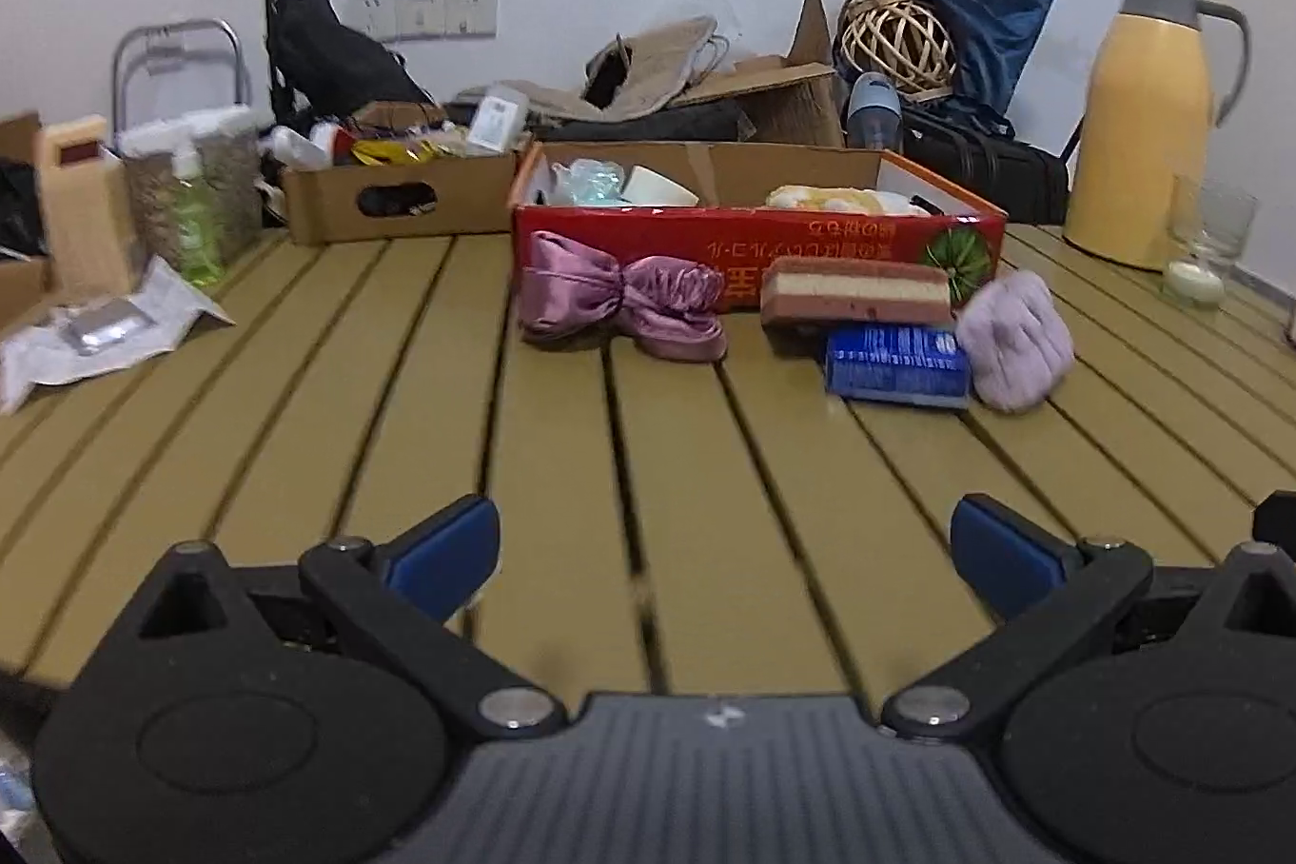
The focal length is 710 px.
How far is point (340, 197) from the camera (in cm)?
52.8
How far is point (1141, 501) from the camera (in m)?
0.280
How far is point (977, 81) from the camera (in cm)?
101.9
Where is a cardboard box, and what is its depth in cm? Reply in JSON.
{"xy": [463, 195], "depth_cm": 55.4}
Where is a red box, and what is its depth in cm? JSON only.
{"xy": [733, 234], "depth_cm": 42.0}
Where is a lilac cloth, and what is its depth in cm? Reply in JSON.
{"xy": [575, 285], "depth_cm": 37.7}
